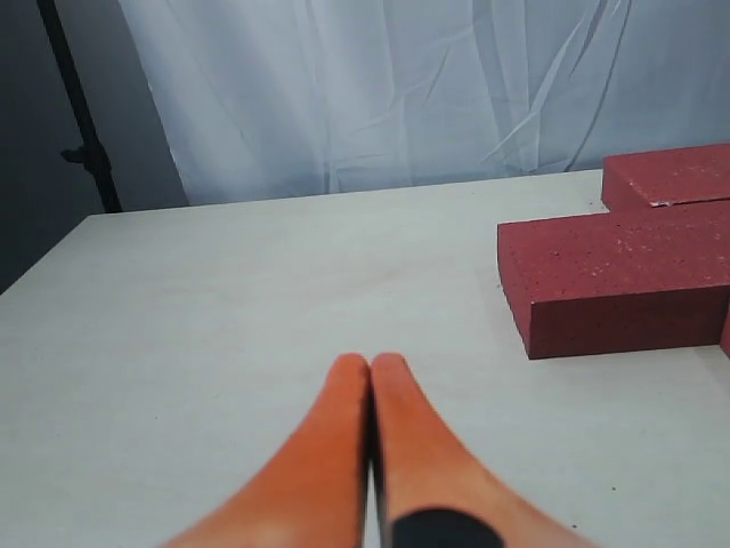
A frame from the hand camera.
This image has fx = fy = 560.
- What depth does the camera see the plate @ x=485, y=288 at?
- not in frame
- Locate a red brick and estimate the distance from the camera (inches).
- x=621, y=281, 15.3 in
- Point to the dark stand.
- x=81, y=115
